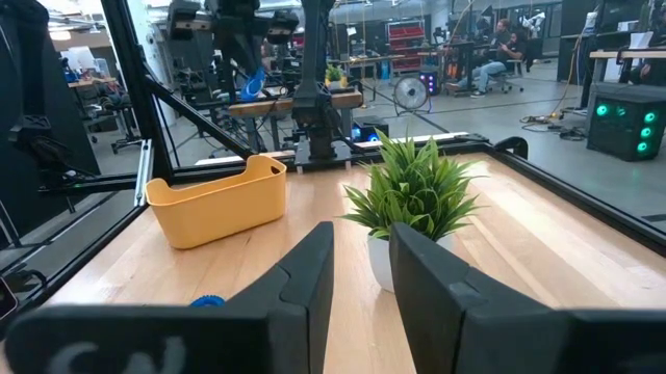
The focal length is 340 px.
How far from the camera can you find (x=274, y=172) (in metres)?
0.589

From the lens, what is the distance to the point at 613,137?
2.224 meters

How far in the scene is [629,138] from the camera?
6.956 ft

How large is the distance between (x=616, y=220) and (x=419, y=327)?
0.461 meters

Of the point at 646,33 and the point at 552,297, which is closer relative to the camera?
the point at 552,297

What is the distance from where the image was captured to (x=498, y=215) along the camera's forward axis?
462mm

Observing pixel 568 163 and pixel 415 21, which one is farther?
pixel 415 21

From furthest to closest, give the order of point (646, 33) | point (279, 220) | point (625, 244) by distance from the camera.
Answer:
point (646, 33), point (279, 220), point (625, 244)

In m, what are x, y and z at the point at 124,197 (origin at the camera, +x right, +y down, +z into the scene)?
(-0.459, 0.022, 0.743)

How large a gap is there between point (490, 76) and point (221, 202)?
4.114 metres

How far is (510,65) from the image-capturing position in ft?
12.778

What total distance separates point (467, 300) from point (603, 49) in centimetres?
285.1

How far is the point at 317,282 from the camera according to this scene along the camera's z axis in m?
0.067

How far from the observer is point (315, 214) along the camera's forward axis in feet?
1.734

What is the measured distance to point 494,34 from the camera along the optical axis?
3.739 metres

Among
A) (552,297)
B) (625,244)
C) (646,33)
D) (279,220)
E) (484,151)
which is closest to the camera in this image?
(552,297)

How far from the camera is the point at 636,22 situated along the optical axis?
6.554 ft

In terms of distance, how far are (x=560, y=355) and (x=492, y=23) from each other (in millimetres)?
4446

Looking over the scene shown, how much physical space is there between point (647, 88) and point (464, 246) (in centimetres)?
252.3

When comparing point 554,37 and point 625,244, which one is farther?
point 554,37

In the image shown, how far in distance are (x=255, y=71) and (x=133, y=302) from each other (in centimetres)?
32.6

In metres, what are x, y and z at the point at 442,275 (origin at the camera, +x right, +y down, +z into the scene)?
(0.023, 0.018, 0.071)

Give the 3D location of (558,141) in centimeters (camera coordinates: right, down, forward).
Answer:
(178.2, -36.4, 264.4)
